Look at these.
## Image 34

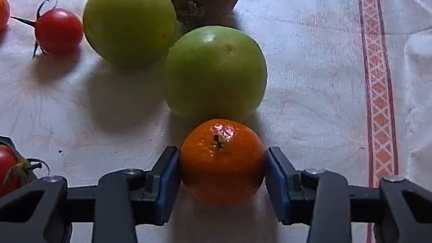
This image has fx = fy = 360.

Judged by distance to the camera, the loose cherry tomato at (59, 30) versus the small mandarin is farther.
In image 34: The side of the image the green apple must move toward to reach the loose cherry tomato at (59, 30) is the left.
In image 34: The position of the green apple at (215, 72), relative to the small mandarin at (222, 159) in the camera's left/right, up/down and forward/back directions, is 0.3 centimeters to the left, 3.0 centimeters up and 4.0 centimeters forward.
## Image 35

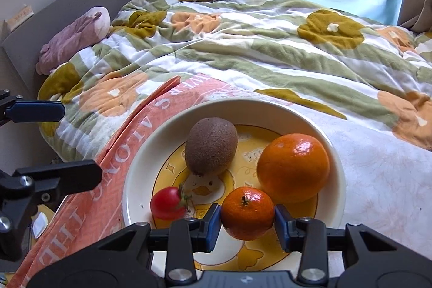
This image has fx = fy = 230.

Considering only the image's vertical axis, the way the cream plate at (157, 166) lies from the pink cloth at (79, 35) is down.
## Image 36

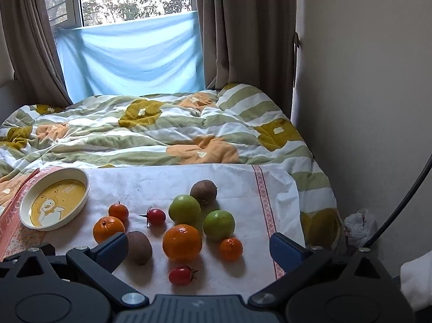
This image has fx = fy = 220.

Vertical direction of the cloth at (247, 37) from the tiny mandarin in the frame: up
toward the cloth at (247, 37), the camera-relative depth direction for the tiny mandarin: farther
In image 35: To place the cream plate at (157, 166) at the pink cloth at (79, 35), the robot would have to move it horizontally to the left in the image.
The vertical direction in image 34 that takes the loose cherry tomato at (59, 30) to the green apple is down.
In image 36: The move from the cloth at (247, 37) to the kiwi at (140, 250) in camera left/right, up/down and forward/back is 38.9 centimeters to the left, 96.3 centimeters down and 75.6 centimeters back.
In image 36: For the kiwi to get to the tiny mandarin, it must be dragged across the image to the right.
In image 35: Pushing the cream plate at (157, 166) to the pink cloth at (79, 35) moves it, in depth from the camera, farther
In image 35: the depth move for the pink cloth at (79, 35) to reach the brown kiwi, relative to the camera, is closer
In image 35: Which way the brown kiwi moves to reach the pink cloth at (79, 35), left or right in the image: left.
